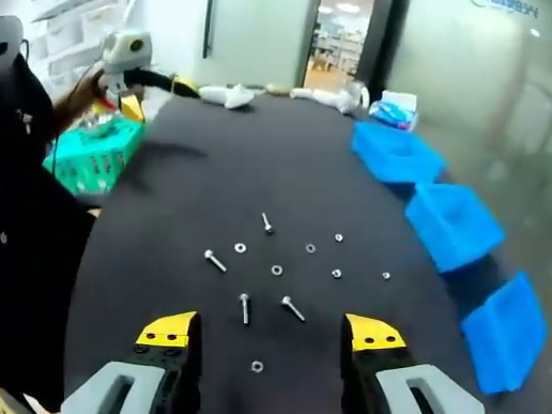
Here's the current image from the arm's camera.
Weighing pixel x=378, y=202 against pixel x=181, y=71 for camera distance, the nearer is pixel x=378, y=202.
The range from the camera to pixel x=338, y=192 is 30.3 cm.
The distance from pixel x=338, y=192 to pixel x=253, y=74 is 158.2 cm.
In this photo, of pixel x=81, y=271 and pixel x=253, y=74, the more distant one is pixel x=253, y=74.
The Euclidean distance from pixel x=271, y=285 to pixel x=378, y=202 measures 20.0 cm.
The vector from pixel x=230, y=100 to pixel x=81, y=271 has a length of 43.1 cm.
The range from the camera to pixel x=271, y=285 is 19.2 cm.
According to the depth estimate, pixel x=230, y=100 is 45.3 cm from the camera.
